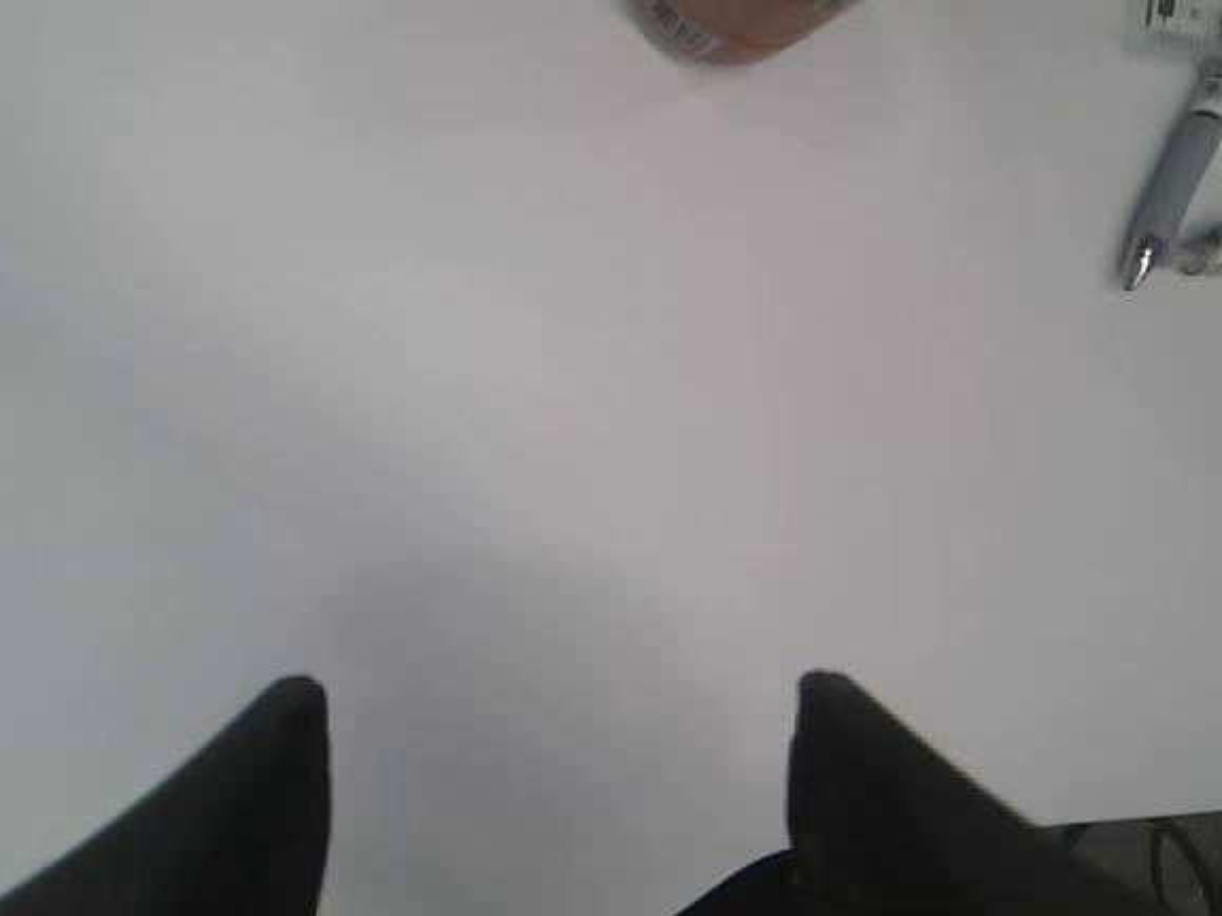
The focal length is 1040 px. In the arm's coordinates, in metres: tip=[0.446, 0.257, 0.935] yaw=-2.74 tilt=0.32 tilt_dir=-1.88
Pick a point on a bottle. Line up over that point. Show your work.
Bottle: pixel (708, 41)
Going straight down, the gripper lands at: (421, 510)
Error right in the image ~ 0.070 m
Error up in the image ~ 0.121 m
Image right, in the arm's axes = (cos(yaw), sin(yaw)) = (cos(-2.74), sin(-2.74)) = (-0.920, -0.391)
Image up, in the arm's axes = (-sin(yaw), cos(yaw)) = (0.391, -0.920)
Move = error right * image right + error up * image up = 0.070 * (-0.920, -0.391) + 0.121 * (0.391, -0.920) = (-0.017, -0.139) m
Goal = tip + move = (0.446, 0.257) + (-0.017, -0.139) = (0.429, 0.118) m
Distance to move = sqrt((-0.017)**2 + (-0.139)**2) = 0.140 m
Already lined up (within 0.02 m)? 0.140 >= 0.02, so no
